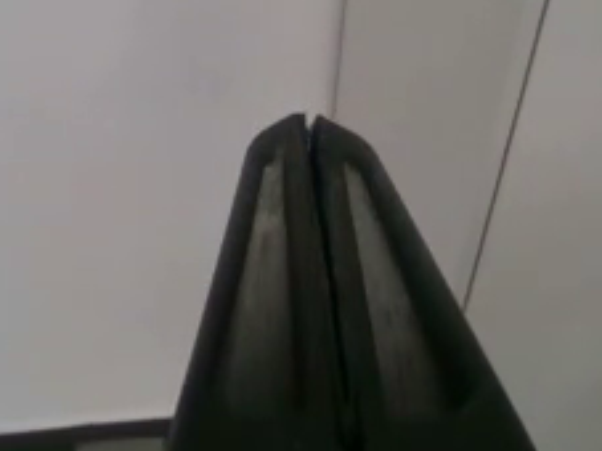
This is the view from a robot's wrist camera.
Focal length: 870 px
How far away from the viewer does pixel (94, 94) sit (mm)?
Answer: 610
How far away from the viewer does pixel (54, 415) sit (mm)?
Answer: 851
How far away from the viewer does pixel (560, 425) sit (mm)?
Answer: 528
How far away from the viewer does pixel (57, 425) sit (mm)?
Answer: 862
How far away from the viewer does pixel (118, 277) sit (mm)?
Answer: 738
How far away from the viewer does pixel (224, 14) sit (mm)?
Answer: 587
